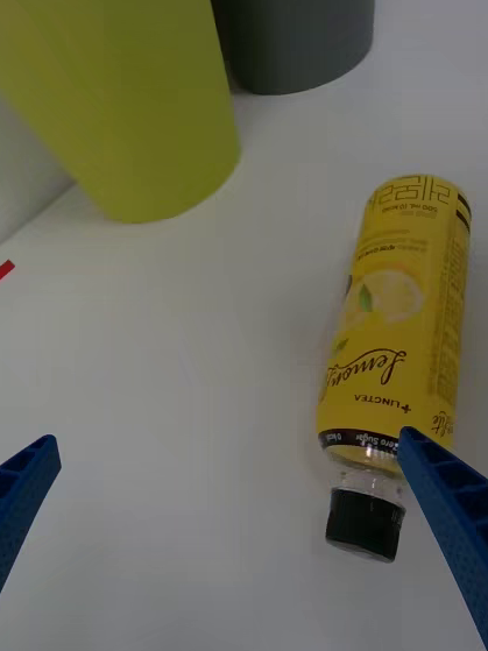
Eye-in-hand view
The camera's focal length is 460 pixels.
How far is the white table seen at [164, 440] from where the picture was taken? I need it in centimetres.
about 28.7 cm
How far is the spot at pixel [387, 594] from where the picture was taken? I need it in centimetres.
about 20.6 cm
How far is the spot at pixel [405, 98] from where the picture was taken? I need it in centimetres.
about 41.7 cm
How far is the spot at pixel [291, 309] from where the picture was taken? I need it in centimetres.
about 31.7 cm
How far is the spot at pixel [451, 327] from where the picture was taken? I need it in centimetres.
about 22.3 cm
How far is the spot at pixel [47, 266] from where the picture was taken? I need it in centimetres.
about 42.6 cm
